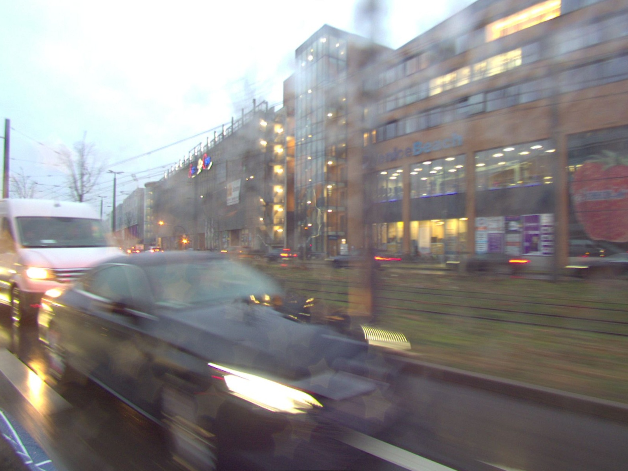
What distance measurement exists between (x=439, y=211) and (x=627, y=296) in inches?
1088

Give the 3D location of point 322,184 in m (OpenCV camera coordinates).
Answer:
(1.14, -6.36, 50.30)

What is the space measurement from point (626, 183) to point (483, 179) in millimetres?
18725

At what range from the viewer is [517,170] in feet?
119

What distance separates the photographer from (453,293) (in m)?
13.5

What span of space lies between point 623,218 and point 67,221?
1357 inches

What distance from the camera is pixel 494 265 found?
24.3 meters

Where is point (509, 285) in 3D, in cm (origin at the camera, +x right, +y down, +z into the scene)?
(786, 194, 1555)

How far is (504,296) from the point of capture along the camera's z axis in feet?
41.0

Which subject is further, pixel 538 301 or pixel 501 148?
pixel 501 148

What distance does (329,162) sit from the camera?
168 feet

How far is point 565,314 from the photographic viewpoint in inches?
352

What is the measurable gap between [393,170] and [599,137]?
1992 cm

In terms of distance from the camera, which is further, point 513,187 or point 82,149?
point 513,187

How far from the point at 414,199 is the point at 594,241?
16779 mm

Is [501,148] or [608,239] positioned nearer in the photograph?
[608,239]

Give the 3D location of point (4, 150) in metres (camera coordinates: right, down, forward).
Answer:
(-20.43, -5.47, 26.33)

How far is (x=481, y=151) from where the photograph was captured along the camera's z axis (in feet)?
119

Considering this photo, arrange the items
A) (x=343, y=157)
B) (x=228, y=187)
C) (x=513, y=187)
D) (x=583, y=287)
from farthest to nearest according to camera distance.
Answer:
(x=228, y=187), (x=343, y=157), (x=513, y=187), (x=583, y=287)

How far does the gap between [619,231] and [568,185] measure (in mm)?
4836

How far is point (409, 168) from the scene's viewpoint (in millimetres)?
42646

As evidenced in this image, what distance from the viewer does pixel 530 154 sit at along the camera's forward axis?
37300 mm

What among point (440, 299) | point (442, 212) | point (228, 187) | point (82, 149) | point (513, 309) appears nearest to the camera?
point (513, 309)
